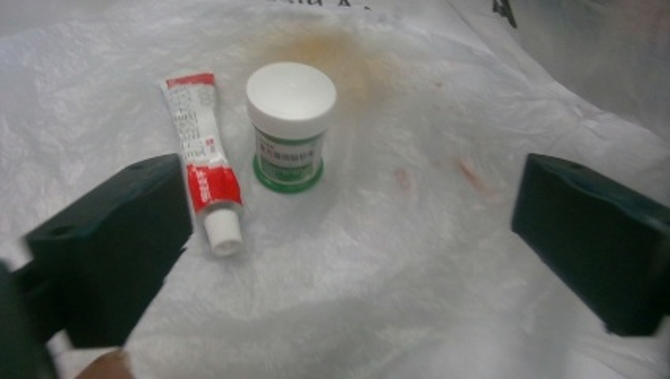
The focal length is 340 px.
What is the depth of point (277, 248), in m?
0.17
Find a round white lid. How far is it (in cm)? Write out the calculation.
Location: (291, 93)
Opposite edges: (247, 100), (335, 100)
Size in the image = 335 - 247 = 88 px
True size ≈ 3.9 cm
Distance = focal length * true size / size in the image = 340 * 3.9 / 88 = 15.1 cm
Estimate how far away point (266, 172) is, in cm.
17.8
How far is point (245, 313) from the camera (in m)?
0.15
